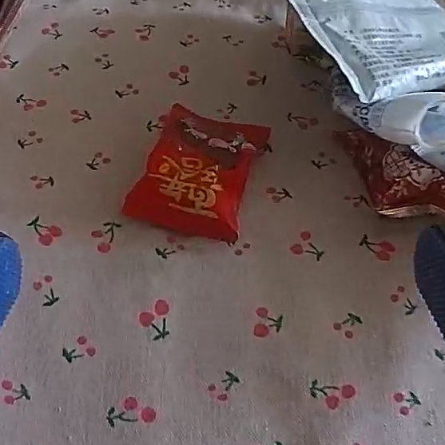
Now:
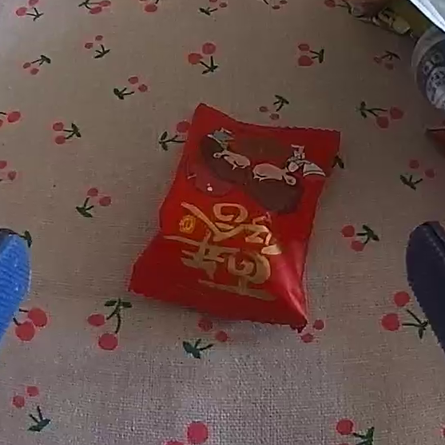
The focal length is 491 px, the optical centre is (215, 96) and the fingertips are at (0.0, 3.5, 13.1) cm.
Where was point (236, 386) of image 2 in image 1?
[189, 278]
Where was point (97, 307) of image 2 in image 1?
[98, 226]
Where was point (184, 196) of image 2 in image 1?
[163, 152]
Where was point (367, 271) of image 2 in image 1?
[282, 216]
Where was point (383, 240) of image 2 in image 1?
[295, 198]
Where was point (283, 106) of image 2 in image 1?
[233, 110]
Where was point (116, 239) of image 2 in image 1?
[113, 184]
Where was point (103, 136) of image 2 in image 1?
[107, 120]
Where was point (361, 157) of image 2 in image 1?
[285, 147]
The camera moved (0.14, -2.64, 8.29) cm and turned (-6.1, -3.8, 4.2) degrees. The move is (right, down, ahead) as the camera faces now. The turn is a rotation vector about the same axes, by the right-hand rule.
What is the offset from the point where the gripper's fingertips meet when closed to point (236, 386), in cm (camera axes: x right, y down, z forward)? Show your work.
Match in image 1: (189, 278)
Lens distortion: too large to triangulate
Depth by eye: about 12.2 cm
Right of the camera: about 0.6 cm
Down from the camera: about 8.3 cm
Offset = (right, down, depth) - fingertips = (0.6, 8.3, 12.2) - (0.0, 3.5, 13.1) = (0.6, 4.8, -0.9) cm
Between the fingers? no
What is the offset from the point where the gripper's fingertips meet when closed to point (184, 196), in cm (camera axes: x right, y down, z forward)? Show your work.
Match in image 1: (163, 152)
Lens distortion: small
With the camera's turn undone = (163, 152) rotated by (6.1, 3.8, -4.2) degrees = (198, 102)
Shift in y = 102 - 196 = -94 px
Pixels from centre = 102 - 96 = 6 px
Depth = (focal length * move down - pixels from centre * move ahead) / shift = (491 * (-2.64) - 6 * 8.29) / (-94) = (-1296.24 - 49.74) / (-94) = -1345.98 / (-94) = 14.3 cm
Right of the camera = (x - centre x) * depth / focal length = (184 - 215) * 14.3 / 491 = -0.9 cm
Down from the camera = (y - centre y) * depth / focal length = (196 - 96) * 14.3 / 491 = 2.9 cm
Offset = (right, down, depth) - fingertips = (-0.9, 2.9, 14.3) - (0.0, 3.5, 13.1) = (-0.9, -0.6, 1.2) cm
Between the fingers? maybe
